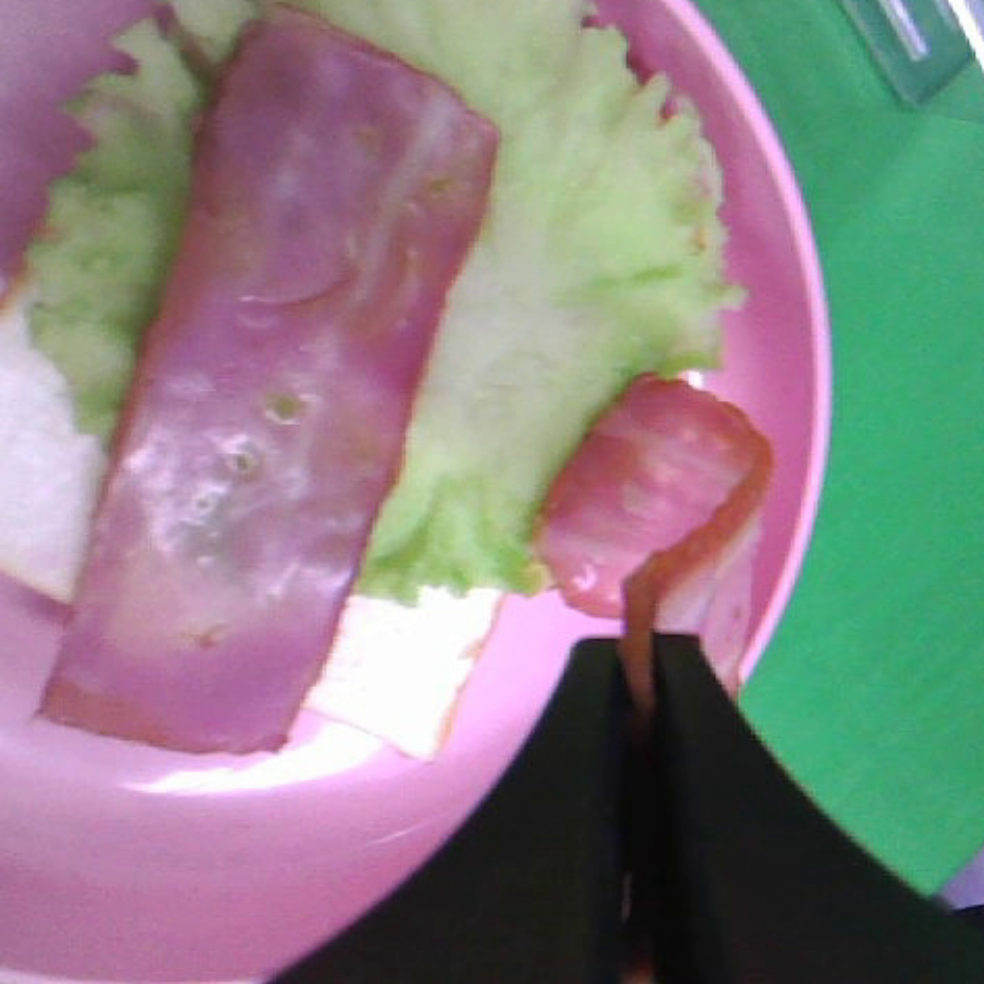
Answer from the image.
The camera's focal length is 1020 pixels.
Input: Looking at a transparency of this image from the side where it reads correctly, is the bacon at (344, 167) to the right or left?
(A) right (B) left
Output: (B)
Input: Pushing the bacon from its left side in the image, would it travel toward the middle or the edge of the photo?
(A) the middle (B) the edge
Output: (A)
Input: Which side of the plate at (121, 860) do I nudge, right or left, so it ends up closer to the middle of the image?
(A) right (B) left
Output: (B)
